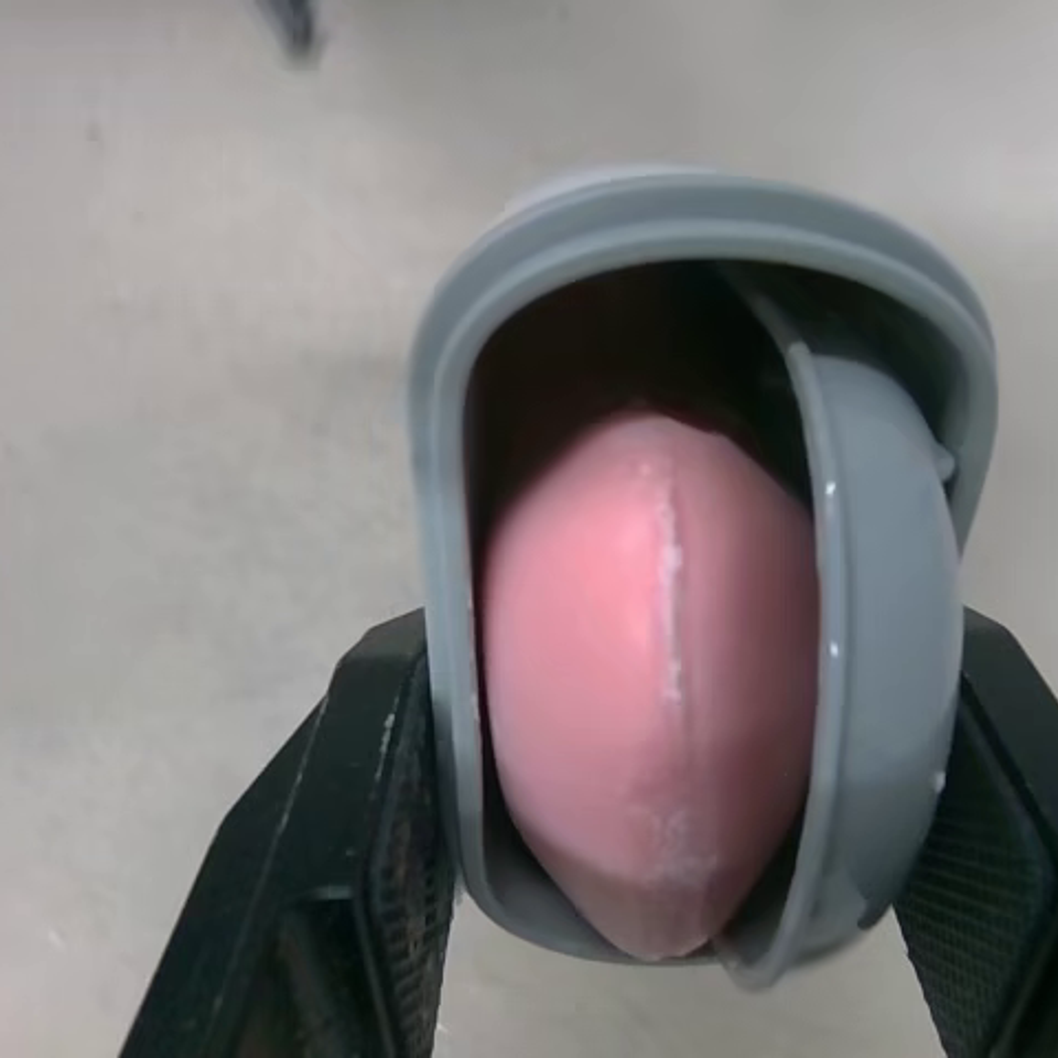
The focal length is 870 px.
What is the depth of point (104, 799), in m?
0.14
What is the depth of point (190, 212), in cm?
16.2
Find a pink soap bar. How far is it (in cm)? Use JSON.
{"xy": [651, 600], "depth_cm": 5.7}
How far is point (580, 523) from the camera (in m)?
0.06
